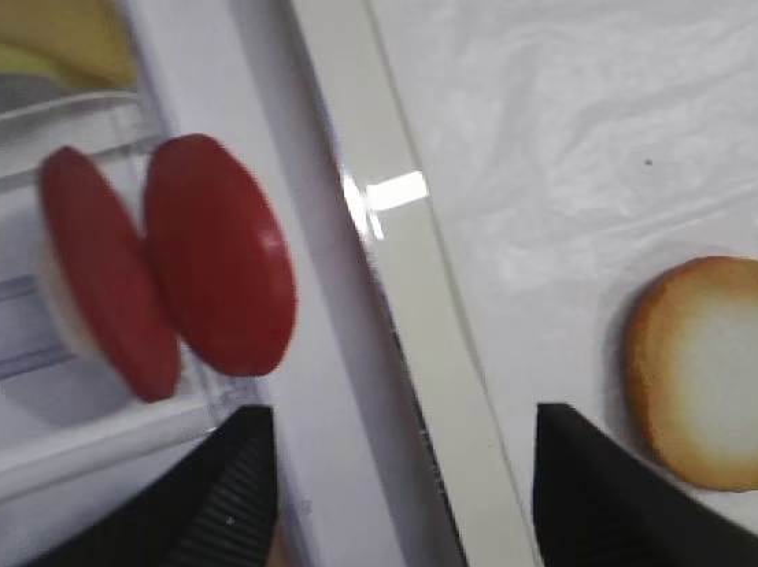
From the hand's current position, the bun is to the right.
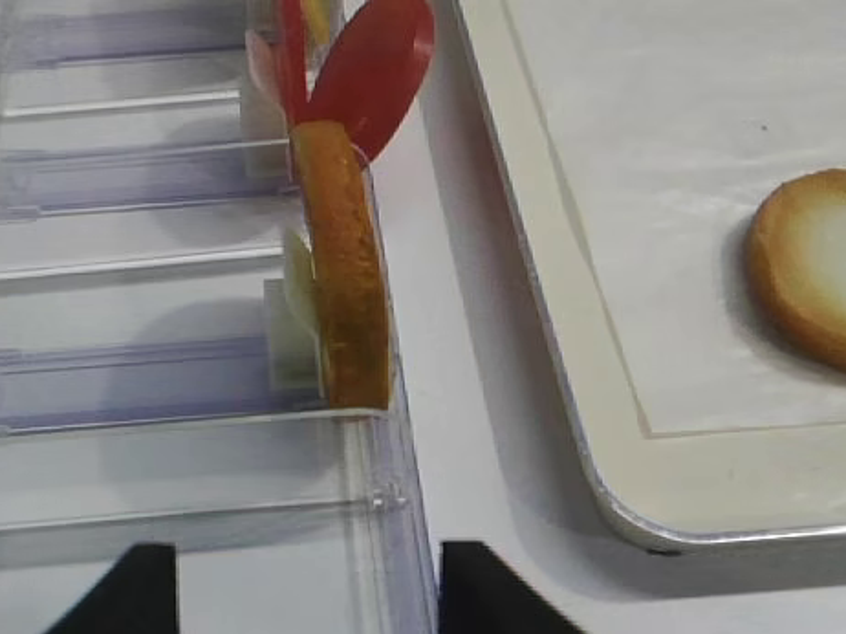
From the hand's current position, the bun at (815, 255) is to the right.
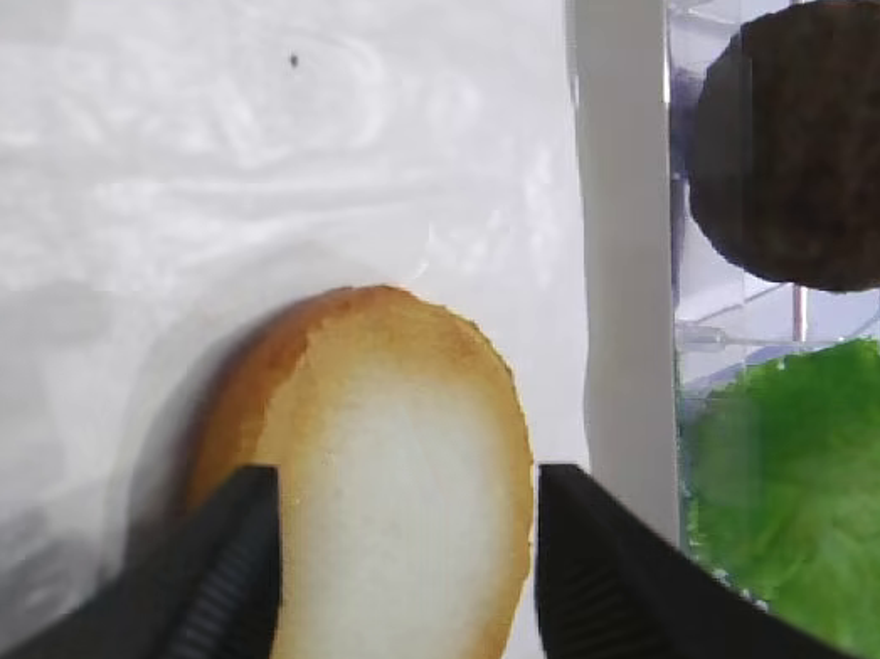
From the hand's current position, the lettuce is to the right.
